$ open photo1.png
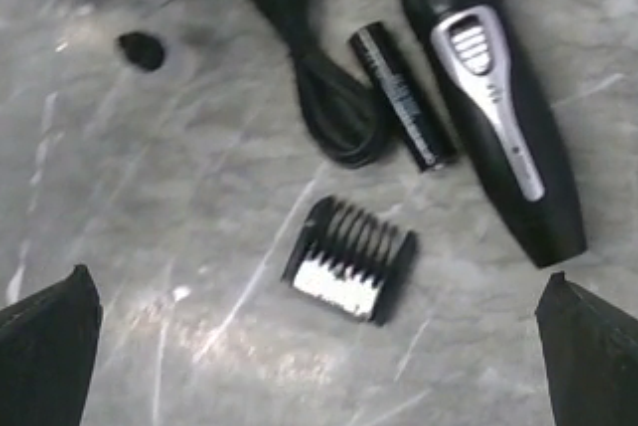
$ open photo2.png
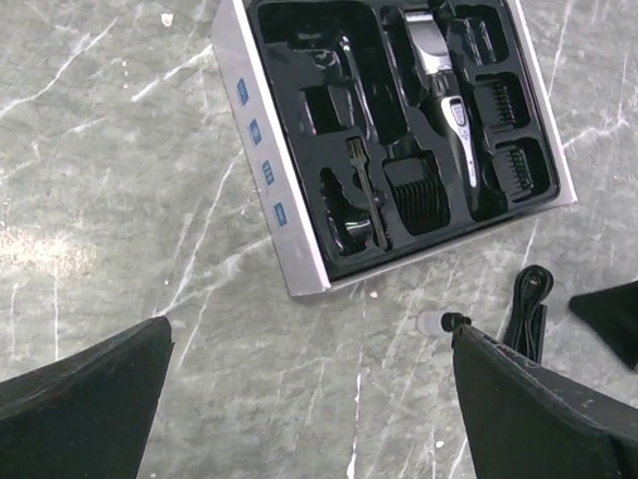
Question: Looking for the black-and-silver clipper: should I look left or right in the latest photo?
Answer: right

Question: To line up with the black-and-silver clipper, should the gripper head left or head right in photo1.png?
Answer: right

